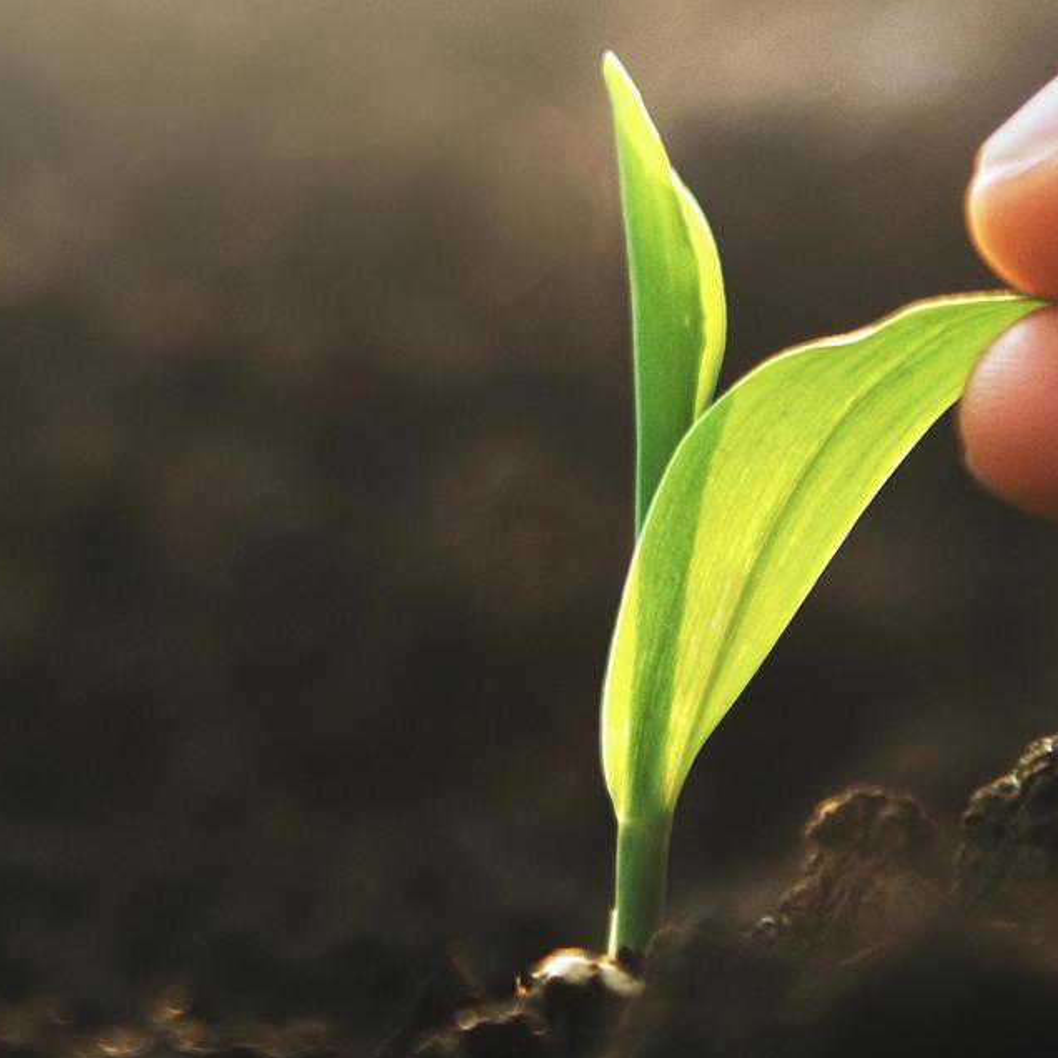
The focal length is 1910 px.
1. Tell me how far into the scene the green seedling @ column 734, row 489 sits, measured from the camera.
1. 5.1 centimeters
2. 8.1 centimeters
2
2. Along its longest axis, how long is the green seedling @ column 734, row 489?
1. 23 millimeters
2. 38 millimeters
2
